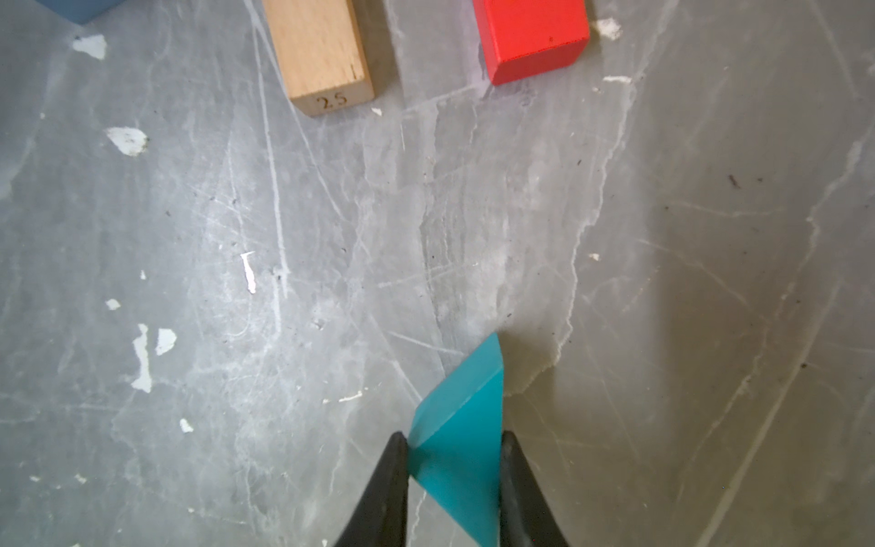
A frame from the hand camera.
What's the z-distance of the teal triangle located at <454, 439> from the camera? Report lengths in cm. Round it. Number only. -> 8
